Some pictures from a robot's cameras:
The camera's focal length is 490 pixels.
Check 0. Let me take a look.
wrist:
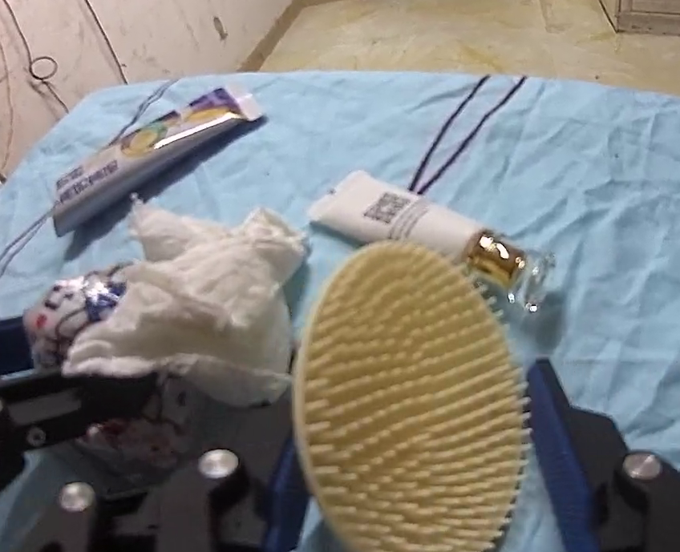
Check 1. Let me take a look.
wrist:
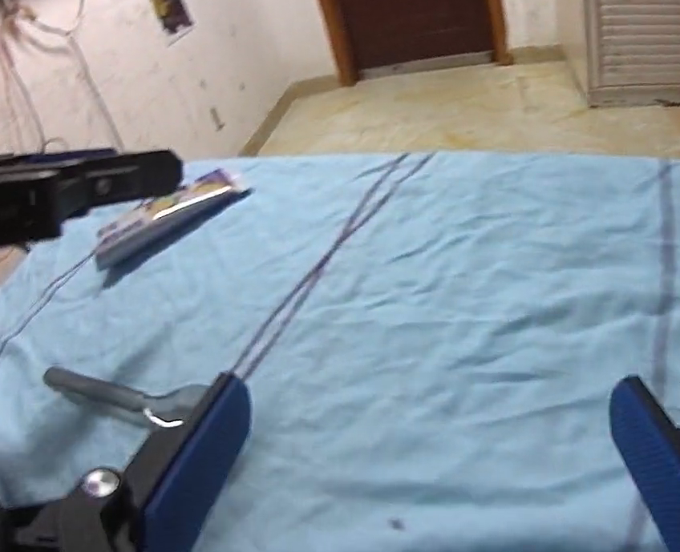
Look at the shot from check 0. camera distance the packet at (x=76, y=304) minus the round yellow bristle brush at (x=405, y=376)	30 mm
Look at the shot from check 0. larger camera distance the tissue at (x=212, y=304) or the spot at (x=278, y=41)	The spot at (x=278, y=41)
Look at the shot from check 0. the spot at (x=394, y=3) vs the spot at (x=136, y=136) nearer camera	The spot at (x=136, y=136)
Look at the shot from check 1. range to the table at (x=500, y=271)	211 mm
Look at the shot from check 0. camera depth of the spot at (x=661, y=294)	121 mm
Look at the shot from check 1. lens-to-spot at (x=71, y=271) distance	336 mm
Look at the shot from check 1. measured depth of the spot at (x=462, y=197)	256 mm
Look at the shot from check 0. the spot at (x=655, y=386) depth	107 mm
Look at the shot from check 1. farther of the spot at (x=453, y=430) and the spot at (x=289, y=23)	The spot at (x=289, y=23)
